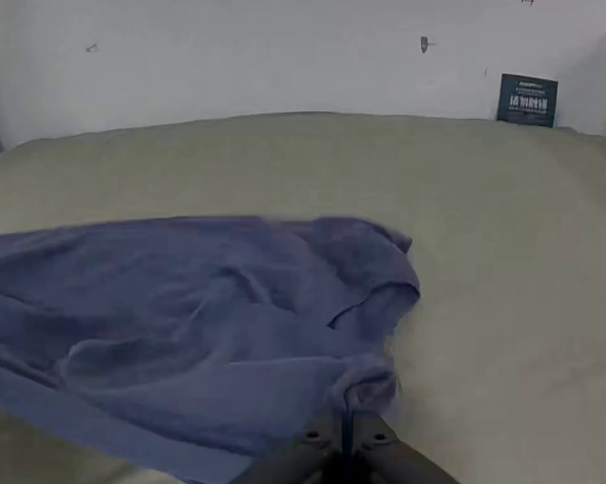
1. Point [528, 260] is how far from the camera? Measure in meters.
0.360
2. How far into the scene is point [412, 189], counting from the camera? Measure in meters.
0.519
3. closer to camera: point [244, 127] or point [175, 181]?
point [175, 181]
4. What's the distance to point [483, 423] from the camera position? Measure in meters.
0.224
